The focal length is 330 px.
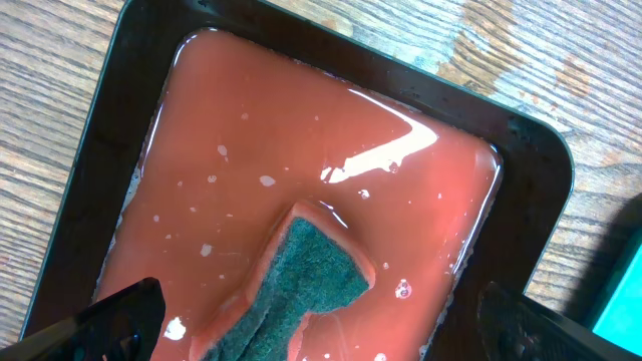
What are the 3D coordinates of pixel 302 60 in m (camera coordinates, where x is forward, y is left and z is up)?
(0.152, 0.009, 0.056)

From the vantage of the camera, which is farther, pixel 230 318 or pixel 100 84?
pixel 230 318

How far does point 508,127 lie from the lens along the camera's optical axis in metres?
0.141

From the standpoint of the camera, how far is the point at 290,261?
0.462ft

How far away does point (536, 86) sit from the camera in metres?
0.171

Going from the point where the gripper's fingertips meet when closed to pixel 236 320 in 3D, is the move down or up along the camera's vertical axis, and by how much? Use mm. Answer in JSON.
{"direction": "down", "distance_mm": 30}

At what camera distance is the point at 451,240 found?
0.569ft

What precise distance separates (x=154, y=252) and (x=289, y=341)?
0.262 ft

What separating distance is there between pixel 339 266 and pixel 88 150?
109 millimetres

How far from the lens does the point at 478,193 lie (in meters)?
0.171

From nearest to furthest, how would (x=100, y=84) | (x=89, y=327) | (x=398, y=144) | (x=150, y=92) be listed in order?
(x=89, y=327) → (x=100, y=84) → (x=150, y=92) → (x=398, y=144)

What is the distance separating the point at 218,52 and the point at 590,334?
161mm

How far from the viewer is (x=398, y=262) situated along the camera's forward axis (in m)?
0.173

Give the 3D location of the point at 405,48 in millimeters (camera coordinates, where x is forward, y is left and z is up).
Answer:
(164, -42, 67)

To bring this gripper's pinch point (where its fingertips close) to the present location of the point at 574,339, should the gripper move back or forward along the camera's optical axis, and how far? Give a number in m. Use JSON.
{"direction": "back", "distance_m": 0.033}

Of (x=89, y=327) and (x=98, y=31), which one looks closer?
(x=89, y=327)

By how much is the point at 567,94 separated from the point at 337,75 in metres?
0.125

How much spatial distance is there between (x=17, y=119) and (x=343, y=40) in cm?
15.9

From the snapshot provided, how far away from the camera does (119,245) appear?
160 mm

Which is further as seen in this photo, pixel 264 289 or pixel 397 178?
pixel 397 178

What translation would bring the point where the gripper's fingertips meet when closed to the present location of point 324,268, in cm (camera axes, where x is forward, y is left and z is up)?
(4.5, -0.2, -0.4)

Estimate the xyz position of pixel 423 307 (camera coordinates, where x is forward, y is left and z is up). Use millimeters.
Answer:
(177, -56, -69)

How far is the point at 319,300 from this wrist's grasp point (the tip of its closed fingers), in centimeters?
5.2

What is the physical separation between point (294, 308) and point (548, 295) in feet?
0.490

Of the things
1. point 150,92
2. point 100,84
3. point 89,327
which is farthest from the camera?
point 150,92

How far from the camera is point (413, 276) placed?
0.573 feet

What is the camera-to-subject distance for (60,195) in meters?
0.160
